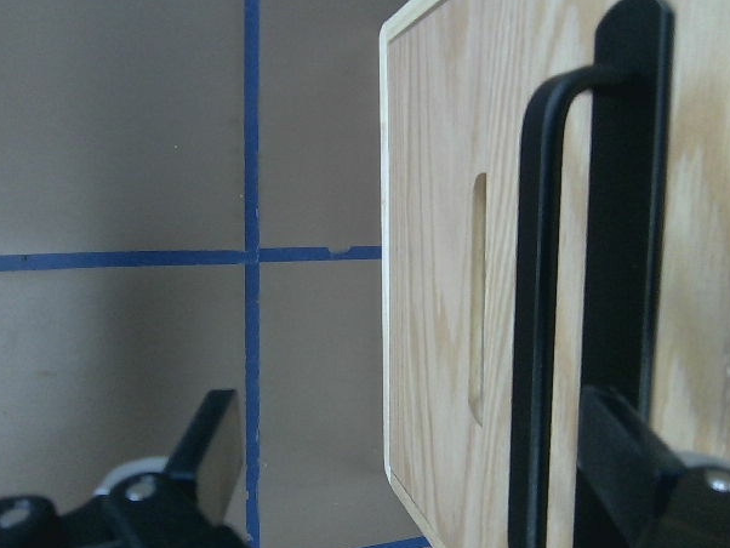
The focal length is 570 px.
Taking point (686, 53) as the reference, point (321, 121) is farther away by 22.3 cm.
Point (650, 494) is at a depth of 10.8 cm.
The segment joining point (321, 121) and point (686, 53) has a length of 25.8 cm.
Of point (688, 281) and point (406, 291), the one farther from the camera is point (406, 291).
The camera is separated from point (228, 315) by 38.7 cm.
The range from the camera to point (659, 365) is 17.8 cm.
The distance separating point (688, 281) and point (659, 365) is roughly 2.9 cm.
